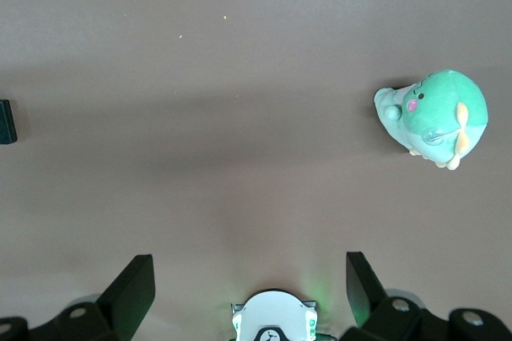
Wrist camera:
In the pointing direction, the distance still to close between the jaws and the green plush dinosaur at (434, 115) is 0.252 m.
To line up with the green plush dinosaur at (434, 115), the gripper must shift right.
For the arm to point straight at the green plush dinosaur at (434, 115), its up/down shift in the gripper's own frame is 0.062 m up.
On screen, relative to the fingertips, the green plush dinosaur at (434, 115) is higher.
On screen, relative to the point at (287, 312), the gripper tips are higher.
